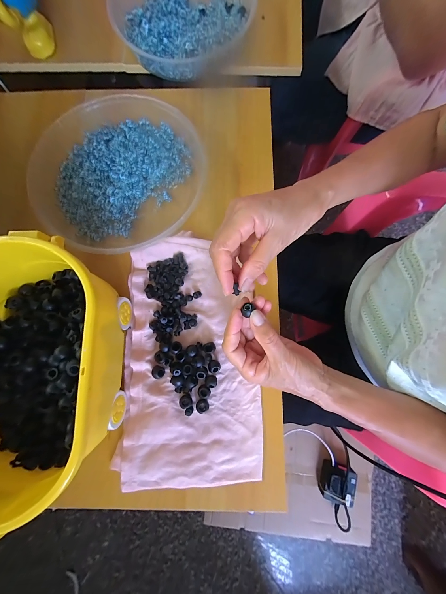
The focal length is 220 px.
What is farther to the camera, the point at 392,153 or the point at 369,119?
the point at 369,119

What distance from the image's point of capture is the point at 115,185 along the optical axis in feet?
1.03

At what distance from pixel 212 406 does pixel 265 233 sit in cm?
21.3

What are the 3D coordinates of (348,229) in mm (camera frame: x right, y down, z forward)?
(265, -143, 471)

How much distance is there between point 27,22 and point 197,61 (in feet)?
0.94

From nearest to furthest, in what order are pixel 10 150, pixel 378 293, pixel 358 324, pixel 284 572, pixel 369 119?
1. pixel 378 293
2. pixel 358 324
3. pixel 10 150
4. pixel 369 119
5. pixel 284 572

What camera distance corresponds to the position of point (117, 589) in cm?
73.3

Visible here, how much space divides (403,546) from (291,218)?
1129 mm

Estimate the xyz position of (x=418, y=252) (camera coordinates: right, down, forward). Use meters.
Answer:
(0.225, -0.051, 0.256)

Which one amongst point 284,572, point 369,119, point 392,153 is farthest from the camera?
point 284,572

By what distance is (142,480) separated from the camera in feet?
0.84

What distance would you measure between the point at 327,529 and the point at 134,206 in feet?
2.83

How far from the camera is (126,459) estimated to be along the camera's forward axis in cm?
25.7

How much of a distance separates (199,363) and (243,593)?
0.99 metres

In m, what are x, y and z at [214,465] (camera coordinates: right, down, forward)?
(-0.009, 0.197, 0.260)

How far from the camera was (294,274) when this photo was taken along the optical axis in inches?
17.81

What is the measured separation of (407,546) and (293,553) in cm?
35.6

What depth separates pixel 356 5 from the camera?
0.45 meters

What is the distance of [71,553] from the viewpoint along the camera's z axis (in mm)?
753

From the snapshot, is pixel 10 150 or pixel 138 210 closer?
pixel 138 210

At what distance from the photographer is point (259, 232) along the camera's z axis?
8.20 inches

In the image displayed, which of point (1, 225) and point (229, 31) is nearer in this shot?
point (229, 31)

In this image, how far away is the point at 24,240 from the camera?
20.4 centimetres
